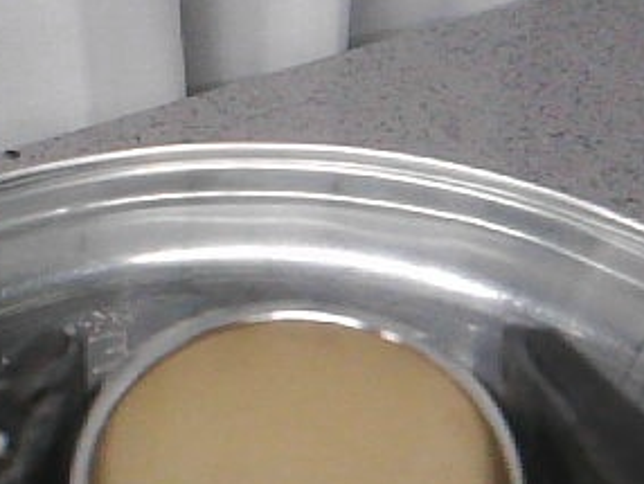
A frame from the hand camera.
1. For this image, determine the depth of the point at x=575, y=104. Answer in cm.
47.8
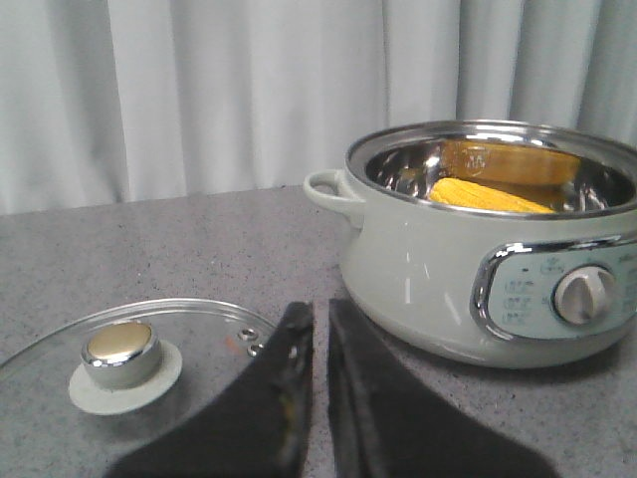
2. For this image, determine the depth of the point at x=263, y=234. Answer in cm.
59.5
